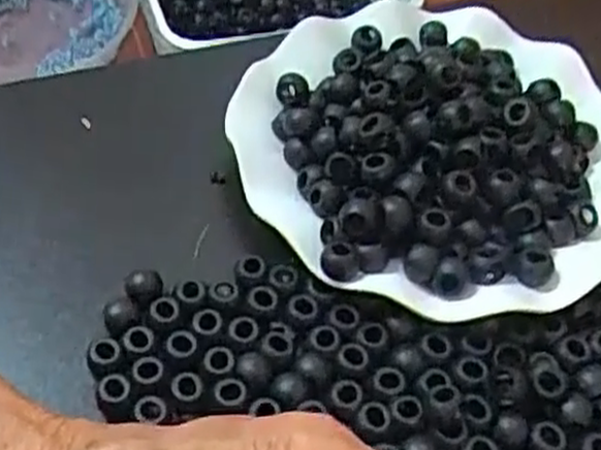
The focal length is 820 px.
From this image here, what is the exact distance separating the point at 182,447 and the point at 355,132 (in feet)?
0.552

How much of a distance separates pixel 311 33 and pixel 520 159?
11.2cm

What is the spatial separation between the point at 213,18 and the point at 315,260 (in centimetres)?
36.2

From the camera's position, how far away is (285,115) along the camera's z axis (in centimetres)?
37.0

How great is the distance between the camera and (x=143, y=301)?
0.327 metres

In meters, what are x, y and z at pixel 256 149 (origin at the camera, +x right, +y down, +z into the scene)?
(-0.020, -0.034, 0.370)

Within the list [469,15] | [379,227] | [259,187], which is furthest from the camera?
[469,15]

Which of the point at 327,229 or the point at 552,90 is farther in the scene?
the point at 552,90

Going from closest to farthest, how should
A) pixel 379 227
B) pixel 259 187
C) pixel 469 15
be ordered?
pixel 379 227 < pixel 259 187 < pixel 469 15

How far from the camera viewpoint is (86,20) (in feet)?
2.495

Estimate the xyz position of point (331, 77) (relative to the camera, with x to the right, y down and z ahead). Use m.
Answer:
(0.014, -0.068, 0.379)

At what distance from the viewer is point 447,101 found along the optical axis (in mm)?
354

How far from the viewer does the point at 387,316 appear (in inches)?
12.94

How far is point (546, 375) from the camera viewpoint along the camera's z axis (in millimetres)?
314

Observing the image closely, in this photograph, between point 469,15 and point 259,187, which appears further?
point 469,15

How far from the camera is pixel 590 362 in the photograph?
1.075ft

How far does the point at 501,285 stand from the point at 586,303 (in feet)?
0.119

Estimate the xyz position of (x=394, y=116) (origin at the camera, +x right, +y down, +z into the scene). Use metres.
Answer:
(0.040, -0.047, 0.354)

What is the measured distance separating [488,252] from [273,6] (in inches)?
14.13

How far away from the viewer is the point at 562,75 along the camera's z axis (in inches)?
15.93

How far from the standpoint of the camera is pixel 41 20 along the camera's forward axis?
31.06 inches

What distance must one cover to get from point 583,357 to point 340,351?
9.5 centimetres

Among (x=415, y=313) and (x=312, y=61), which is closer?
(x=415, y=313)
